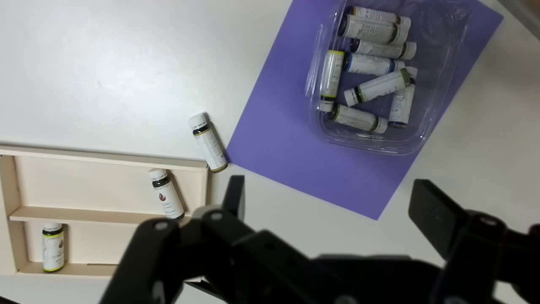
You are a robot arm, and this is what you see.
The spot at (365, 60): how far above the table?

Around 2.7 cm.

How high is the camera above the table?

Around 41.3 cm.

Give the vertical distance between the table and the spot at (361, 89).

Around 3.0 cm.

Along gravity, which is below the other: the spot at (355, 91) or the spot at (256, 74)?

The spot at (256, 74).

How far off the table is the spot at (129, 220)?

Around 2.0 cm.

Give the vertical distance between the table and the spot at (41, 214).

Around 1.7 cm.

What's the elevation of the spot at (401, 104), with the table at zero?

Around 3.4 cm.

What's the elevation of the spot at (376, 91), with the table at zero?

Around 3.5 cm.

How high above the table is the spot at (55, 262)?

Around 2.4 cm.

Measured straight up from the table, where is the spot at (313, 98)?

Around 0.0 cm.

